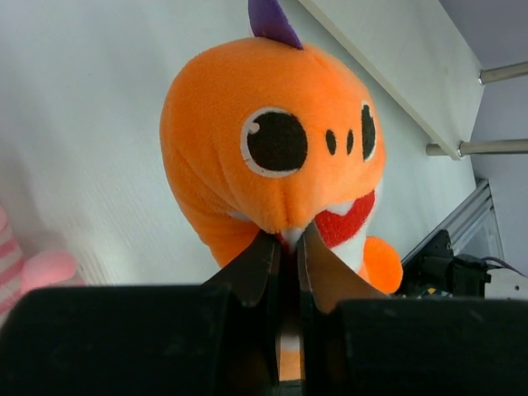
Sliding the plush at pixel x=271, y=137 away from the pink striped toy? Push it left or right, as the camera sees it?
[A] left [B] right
B
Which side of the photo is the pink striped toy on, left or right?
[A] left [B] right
A
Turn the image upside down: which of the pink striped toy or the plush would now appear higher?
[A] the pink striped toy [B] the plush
A
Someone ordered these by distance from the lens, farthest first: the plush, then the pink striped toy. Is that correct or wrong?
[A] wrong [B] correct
A
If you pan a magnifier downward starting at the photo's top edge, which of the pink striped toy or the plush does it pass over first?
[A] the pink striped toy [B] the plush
B
